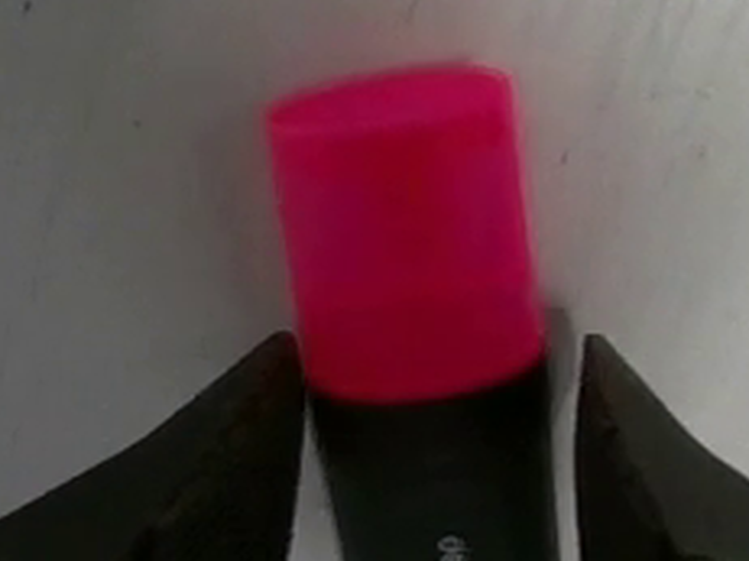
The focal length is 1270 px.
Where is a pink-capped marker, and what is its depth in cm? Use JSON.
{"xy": [397, 163], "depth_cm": 12.5}
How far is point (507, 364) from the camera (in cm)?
13.6
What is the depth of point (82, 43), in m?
0.13
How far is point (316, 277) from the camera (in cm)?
13.2
